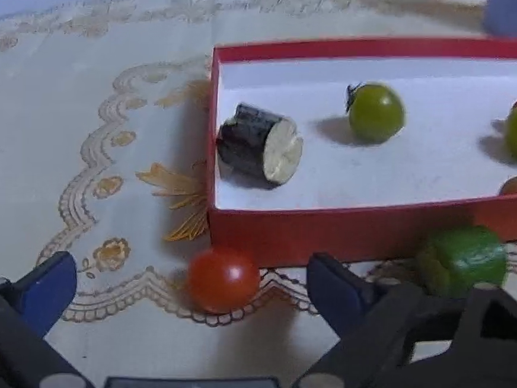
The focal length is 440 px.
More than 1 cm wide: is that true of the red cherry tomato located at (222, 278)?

Yes

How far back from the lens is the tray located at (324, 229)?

It's 16.7 cm away.

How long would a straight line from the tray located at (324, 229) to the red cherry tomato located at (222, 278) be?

4.5 cm

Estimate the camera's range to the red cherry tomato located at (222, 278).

I'd say 16.0 cm.

